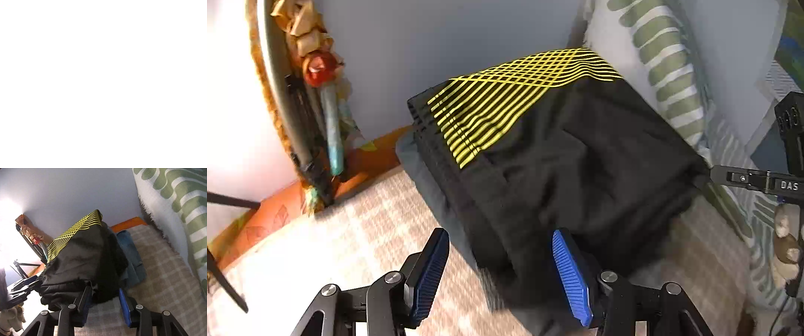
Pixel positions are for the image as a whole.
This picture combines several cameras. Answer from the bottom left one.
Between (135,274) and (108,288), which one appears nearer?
(108,288)

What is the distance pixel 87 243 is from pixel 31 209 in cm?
40.8

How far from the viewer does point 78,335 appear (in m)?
0.17

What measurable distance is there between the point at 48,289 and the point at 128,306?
178 mm

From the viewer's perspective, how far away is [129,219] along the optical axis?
17.73 inches

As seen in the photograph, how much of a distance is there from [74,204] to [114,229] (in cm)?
22.8

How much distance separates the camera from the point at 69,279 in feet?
0.51

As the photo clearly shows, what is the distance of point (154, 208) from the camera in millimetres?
262

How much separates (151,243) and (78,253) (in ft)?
0.83

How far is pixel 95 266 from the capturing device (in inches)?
5.80

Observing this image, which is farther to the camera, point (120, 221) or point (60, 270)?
point (120, 221)

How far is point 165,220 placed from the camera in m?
0.24

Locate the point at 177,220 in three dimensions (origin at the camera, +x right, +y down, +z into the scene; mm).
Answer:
(216, -103, 205)

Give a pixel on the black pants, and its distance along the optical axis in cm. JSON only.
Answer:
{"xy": [84, 256], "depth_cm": 17.7}

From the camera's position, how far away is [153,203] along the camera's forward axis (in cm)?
25.3

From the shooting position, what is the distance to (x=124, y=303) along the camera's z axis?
78 mm

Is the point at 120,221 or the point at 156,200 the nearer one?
the point at 156,200

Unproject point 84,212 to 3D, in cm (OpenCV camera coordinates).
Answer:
(-8.9, -18.4, 40.6)
